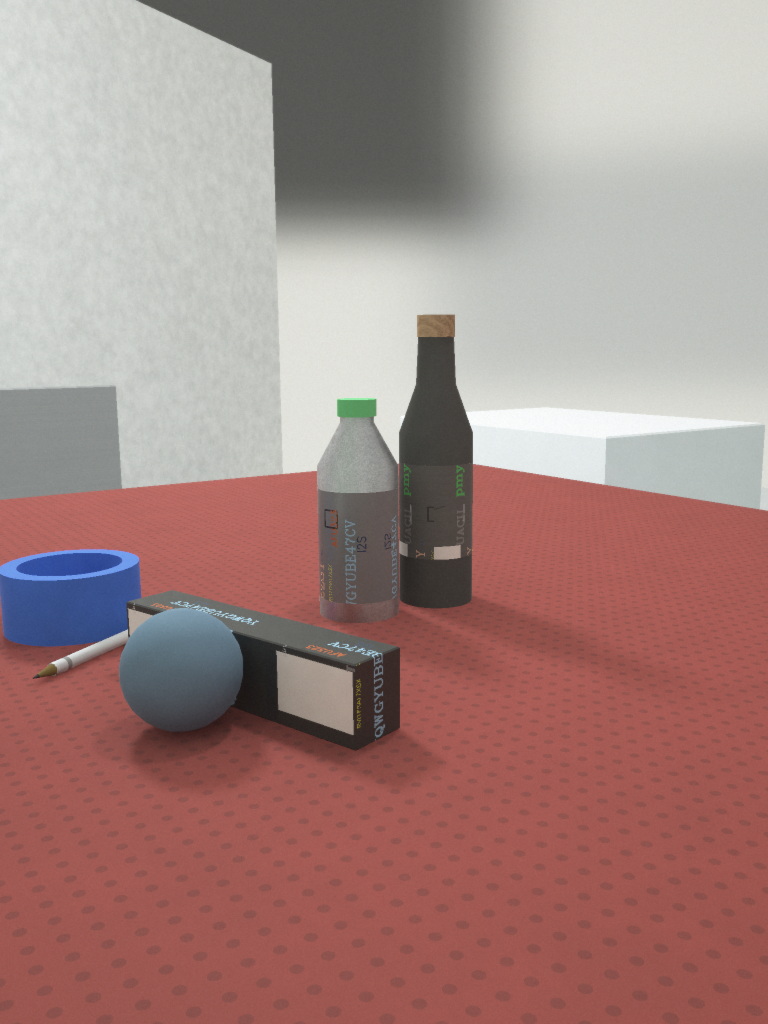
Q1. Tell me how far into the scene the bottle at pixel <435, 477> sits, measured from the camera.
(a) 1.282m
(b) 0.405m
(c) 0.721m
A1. (c) 0.721m

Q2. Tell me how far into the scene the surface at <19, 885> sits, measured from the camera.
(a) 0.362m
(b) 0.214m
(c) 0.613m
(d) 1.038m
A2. (a) 0.362m

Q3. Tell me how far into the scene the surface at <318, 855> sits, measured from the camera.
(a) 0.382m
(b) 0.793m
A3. (a) 0.382m

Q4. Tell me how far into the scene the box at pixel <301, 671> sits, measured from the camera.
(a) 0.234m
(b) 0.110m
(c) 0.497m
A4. (c) 0.497m

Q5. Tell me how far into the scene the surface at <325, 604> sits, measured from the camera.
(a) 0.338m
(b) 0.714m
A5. (b) 0.714m

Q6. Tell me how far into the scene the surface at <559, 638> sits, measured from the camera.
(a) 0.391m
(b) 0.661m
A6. (b) 0.661m

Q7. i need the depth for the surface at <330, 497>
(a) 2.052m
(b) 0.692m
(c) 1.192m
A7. (b) 0.692m

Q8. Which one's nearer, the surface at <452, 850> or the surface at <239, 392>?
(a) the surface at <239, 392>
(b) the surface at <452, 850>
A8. (b) the surface at <452, 850>

